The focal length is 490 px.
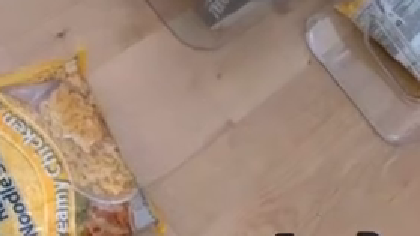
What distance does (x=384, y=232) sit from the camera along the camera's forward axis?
397 millimetres

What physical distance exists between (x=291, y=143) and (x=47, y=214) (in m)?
0.191

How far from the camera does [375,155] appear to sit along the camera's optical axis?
41.6cm

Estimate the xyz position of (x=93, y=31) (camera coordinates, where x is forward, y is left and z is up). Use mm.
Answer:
(378, 82, 62)

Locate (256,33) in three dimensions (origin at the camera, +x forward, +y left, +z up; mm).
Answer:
(416, -40, 70)

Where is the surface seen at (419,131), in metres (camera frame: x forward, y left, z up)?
(0.438, -0.197, -0.012)

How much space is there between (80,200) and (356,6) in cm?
28.3

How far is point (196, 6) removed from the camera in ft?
1.337

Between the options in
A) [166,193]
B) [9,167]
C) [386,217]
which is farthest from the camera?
[386,217]

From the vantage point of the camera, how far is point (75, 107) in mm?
324

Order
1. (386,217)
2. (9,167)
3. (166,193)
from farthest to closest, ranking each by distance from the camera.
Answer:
(386,217)
(166,193)
(9,167)

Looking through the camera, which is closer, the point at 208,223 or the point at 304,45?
the point at 208,223

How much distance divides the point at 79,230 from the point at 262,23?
8.89 inches

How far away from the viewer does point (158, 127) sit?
370mm

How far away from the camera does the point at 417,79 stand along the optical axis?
428 millimetres

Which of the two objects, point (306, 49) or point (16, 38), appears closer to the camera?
point (16, 38)

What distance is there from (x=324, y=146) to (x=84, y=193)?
198 millimetres

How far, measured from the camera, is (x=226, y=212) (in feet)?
1.195

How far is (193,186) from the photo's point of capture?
0.363m

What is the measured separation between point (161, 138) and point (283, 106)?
4.17 inches

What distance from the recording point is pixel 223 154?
37.7 cm

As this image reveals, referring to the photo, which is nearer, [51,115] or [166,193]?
[51,115]

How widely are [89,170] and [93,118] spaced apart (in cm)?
3.5
